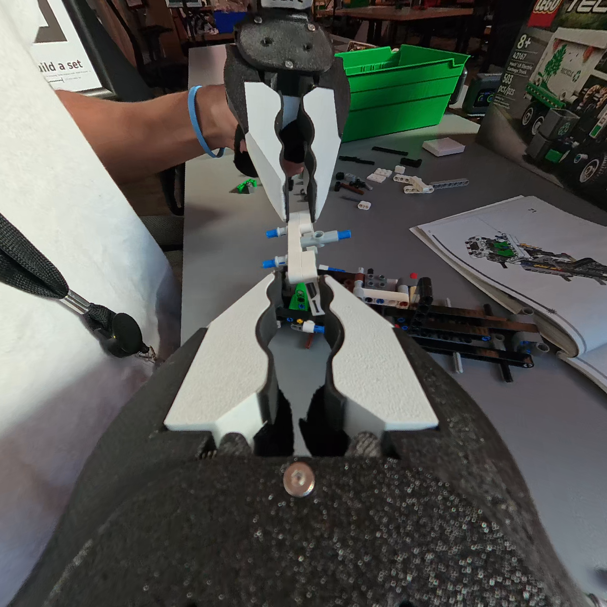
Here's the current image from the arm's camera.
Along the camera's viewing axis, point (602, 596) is 118 mm out.
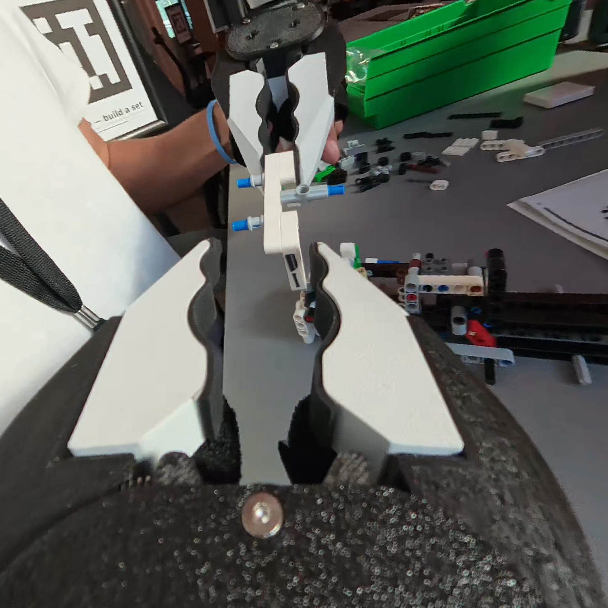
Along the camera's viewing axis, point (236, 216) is 437 mm out.
